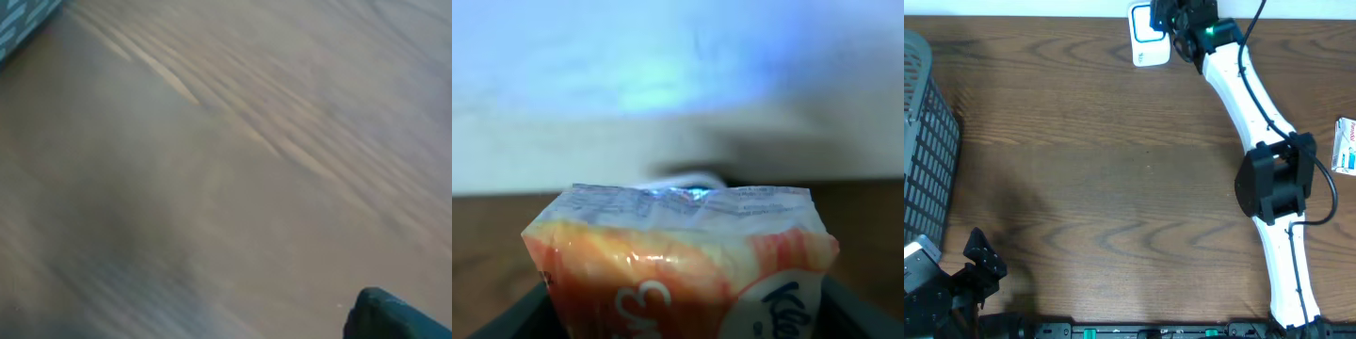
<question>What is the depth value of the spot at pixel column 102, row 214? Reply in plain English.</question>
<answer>About 14.4 inches from the camera.</answer>
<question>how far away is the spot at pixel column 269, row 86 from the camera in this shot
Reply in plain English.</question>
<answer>I'd say 18.9 inches.</answer>
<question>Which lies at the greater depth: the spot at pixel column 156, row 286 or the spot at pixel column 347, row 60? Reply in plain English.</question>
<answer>It would be the spot at pixel column 347, row 60.</answer>
